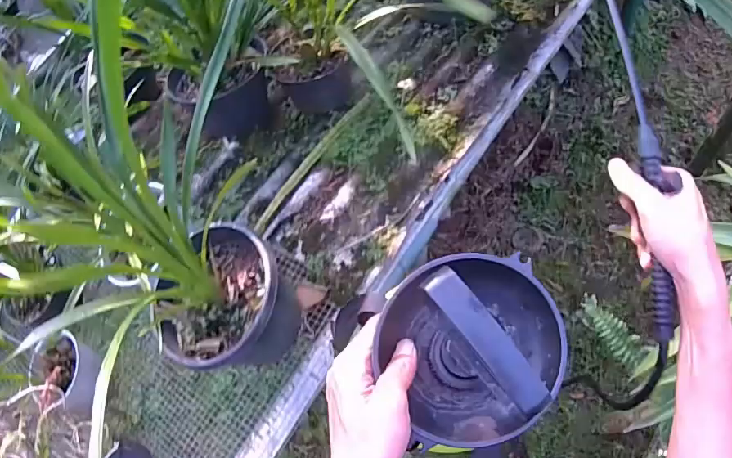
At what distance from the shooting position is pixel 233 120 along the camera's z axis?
1.05 meters

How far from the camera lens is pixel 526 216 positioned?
1500 mm

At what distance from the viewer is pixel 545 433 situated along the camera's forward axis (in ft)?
4.28

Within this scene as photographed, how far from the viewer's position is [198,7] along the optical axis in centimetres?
72.1

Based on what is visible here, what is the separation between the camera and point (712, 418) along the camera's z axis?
0.30 m

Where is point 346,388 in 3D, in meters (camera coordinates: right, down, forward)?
(-0.014, 0.111, 0.340)

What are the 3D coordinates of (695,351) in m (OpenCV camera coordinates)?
(0.257, 0.087, 0.323)

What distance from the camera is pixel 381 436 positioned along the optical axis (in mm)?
317

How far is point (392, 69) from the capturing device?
1.05 meters

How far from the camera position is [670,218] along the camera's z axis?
32.7cm

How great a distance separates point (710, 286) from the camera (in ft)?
1.01

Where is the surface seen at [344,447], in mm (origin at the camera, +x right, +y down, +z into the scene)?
(-17, 152, 329)
